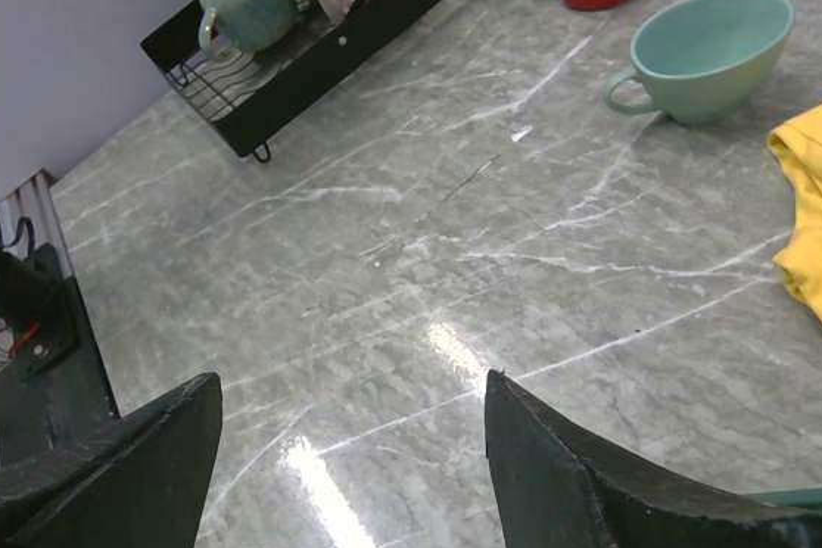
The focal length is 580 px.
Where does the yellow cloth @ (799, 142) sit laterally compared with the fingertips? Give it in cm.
Estimate: 26.6 cm right.
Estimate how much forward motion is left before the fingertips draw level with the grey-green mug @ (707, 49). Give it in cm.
Around 33.4 cm to go.
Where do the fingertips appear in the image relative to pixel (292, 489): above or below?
The fingertips appear above pixel (292, 489) in the image.
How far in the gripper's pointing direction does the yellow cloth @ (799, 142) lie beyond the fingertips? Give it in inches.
8.9 in in the pointing direction.
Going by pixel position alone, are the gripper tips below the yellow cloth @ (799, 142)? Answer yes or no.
Yes.
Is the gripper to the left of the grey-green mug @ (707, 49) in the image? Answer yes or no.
yes
